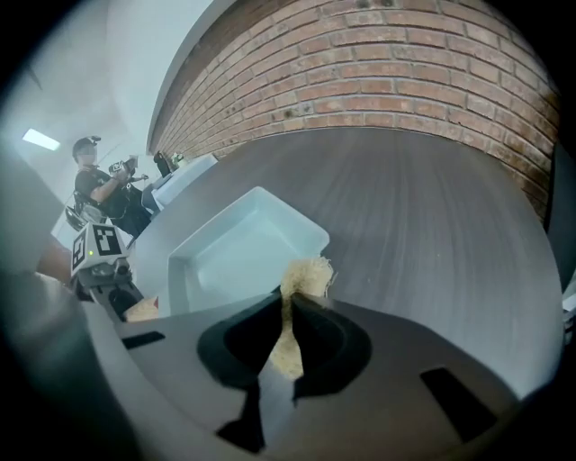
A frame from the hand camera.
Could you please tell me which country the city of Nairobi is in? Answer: Nairobi is in Kenya.
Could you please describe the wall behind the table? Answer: It is a wall of reddish-brown bricks with pale mortar.
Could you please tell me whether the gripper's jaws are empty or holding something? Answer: Holding something
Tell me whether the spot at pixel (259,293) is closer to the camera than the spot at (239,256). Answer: Yes.
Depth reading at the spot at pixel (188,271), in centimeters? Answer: Approx. 20.0 cm.
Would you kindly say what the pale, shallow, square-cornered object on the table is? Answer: A tray
